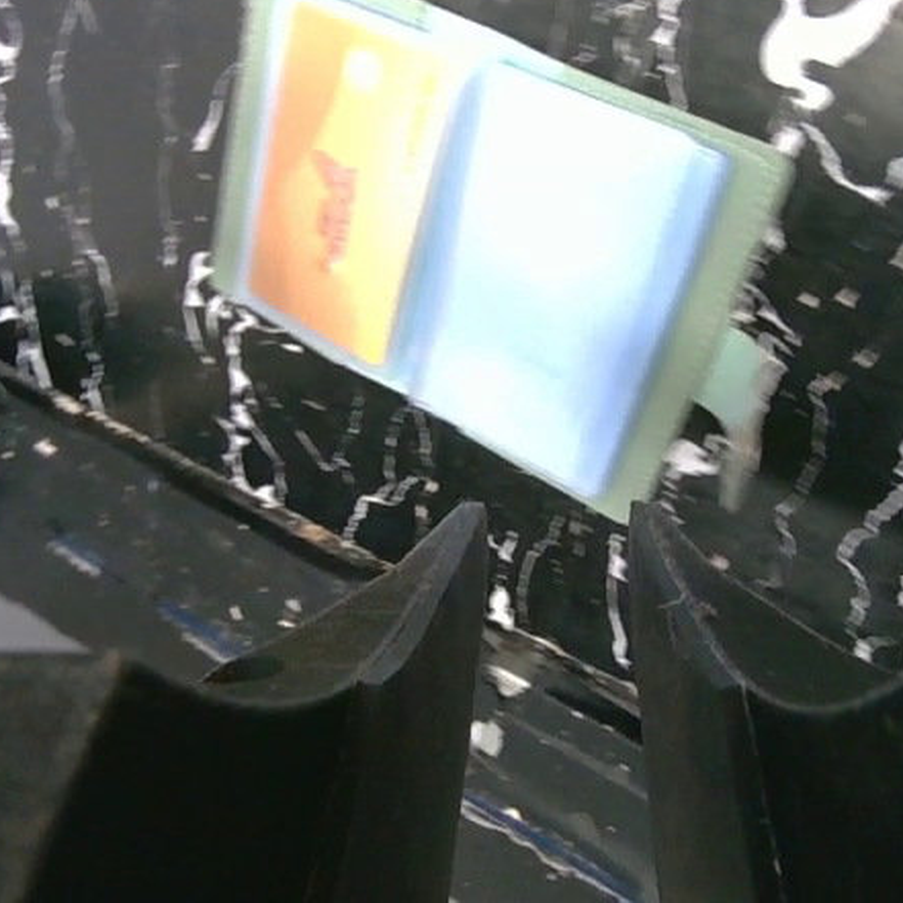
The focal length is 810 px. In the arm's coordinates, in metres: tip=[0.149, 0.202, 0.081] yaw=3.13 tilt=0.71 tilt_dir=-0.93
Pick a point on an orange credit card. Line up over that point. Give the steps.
Orange credit card: pixel (361, 105)
Going straight down, the gripper lands at: (679, 423)
Gap right in the image ≈ -0.089 m
Gap up in the image ≈ 0.078 m
Image right, in the arm's axes = (cos(yaw), sin(yaw)) = (cos(3.13), sin(3.13)) = (-1.000, 0.012)
Image up, in the arm's axes = (-sin(yaw), cos(yaw)) = (-0.012, -1.000)
Move = gap right × image right + gap up × image up = -0.089 × (-1.000, 0.012) + 0.078 × (-0.012, -1.000) = (0.088, -0.079) m
Target = tip + move = (0.149, 0.202) + (0.088, -0.079) = (0.237, 0.123) m
Distance to move = √(0.088² + (-0.079)²) = 0.118 m
Lined up already (within 0.02 m)? 0.118 ≥ 0.02, so no
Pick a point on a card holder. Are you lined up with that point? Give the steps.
Card holder: pixel (506, 236)
Going straight down, the gripper lands at: (679, 423)
Gap right in the image ≈ -0.045 m
Gap up in the image ≈ 0.046 m
Image right, in the arm's axes = (cos(yaw), sin(yaw)) = (cos(3.13), sin(3.13)) = (-1.000, 0.012)
Image up, in the arm's axes = (-sin(yaw), cos(yaw)) = (-0.012, -1.000)
Move = gap right × image right + gap up × image up = -0.045 × (-1.000, 0.012) + 0.046 × (-0.012, -1.000) = (0.044, -0.047) m
Target = tip + move = (0.149, 0.202) + (0.044, -0.047) = (0.193, 0.155) m
Distance to move = √(0.044² + (-0.047)²) = 0.064 m
Lined up (within 0.02 m)? 0.064 ≥ 0.02, so no
